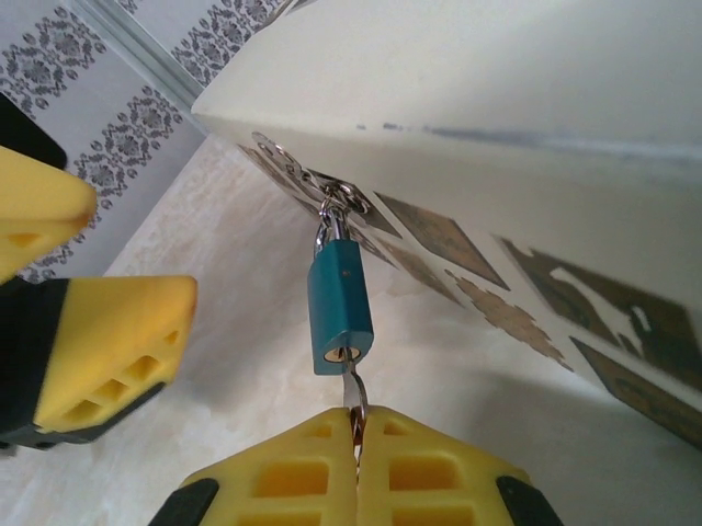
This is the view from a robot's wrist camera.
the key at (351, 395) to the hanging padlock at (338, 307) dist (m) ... 0.019
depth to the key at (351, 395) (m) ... 0.092
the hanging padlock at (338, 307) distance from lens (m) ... 0.092
